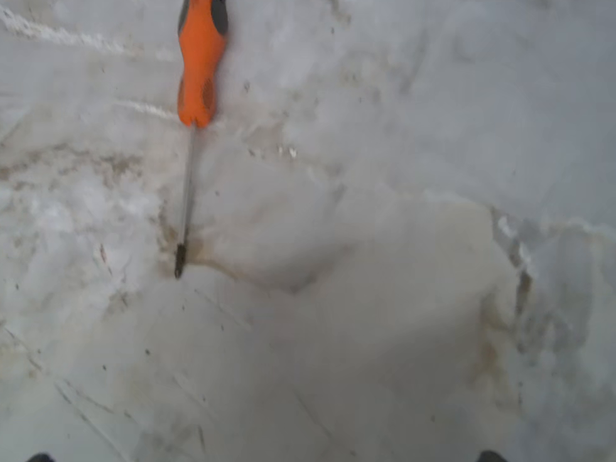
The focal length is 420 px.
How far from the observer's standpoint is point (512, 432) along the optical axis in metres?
0.148

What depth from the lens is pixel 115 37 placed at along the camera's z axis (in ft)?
0.799

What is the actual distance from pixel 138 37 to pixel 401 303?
0.205m

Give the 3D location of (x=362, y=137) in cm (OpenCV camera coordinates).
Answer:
(2.4, -4.0, 19.9)

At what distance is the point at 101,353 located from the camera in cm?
16.9

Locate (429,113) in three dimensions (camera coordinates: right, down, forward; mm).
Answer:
(55, -50, 201)

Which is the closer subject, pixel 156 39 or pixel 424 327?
pixel 424 327

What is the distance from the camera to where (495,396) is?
0.152 meters

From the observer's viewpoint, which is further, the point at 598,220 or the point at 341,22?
the point at 341,22

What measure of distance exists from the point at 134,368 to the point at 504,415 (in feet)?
0.453

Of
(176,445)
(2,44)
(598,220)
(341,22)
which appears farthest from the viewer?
(2,44)

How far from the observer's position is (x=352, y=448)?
14.9 centimetres

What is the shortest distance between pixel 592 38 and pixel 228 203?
181 millimetres

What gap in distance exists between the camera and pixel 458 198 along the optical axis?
0.183 m

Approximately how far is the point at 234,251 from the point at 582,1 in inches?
7.87

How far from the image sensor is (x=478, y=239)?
17.5 cm

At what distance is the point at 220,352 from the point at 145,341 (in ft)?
0.107

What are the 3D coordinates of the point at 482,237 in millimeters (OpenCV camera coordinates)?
(68, 3, 176)

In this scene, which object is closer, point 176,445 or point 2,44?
point 176,445

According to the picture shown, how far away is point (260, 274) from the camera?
6.98 inches

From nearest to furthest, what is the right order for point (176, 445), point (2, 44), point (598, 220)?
point (176, 445)
point (598, 220)
point (2, 44)

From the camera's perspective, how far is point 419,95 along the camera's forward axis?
0.675ft

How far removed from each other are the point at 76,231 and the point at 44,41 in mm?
136
